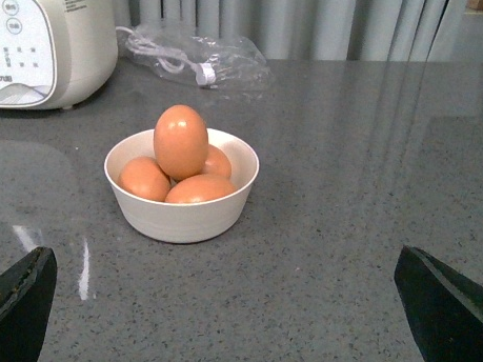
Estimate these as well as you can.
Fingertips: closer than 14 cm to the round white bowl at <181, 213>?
No
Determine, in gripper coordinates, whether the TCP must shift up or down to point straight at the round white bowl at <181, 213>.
Down
